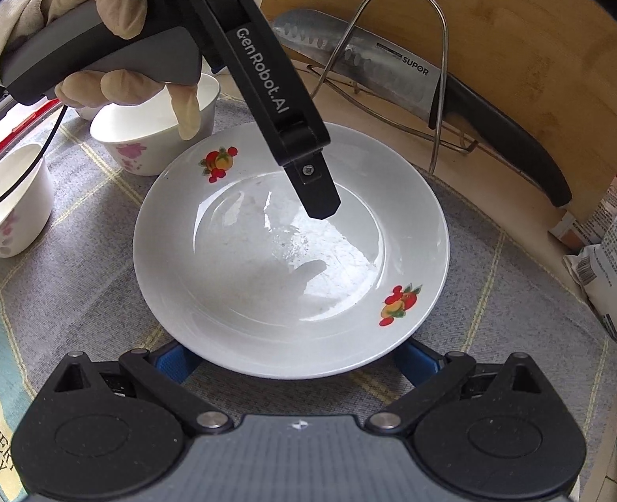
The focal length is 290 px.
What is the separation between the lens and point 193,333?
123 mm

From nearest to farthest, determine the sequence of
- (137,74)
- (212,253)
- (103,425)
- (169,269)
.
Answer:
1. (103,425)
2. (137,74)
3. (169,269)
4. (212,253)

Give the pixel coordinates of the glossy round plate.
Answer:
(270, 280)

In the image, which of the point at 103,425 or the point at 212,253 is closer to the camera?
the point at 103,425

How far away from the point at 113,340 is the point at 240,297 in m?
0.083

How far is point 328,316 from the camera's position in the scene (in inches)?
6.01

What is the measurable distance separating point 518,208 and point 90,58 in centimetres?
34.3

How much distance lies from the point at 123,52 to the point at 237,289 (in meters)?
0.146

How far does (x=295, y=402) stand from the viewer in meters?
0.133

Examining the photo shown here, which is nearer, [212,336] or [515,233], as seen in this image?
[212,336]

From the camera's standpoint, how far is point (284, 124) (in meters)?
0.087

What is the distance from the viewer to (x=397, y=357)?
0.129 metres

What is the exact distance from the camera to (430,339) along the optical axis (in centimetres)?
15.5

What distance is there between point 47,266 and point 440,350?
0.284 m

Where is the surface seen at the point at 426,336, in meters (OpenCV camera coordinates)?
(0.069, 0.049, 0.156)

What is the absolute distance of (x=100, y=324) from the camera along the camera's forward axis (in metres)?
0.144

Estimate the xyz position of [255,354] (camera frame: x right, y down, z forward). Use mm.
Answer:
(-23, 44, 119)

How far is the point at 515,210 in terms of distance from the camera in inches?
8.91
